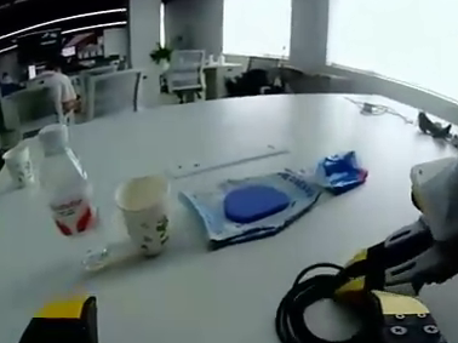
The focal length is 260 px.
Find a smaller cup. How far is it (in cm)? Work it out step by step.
Position in the image: (141, 196)
Edges: (141, 177), (141, 251)
Size in pixels = 251 − 177 = 74 px
True size ≈ 9.3 cm
Distance from the camera = focal length × true size / size in pixels = 260 × 9.3 / 74 = 32.7 cm
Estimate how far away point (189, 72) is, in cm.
305.0
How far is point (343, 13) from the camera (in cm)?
205.8
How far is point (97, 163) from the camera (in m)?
0.546
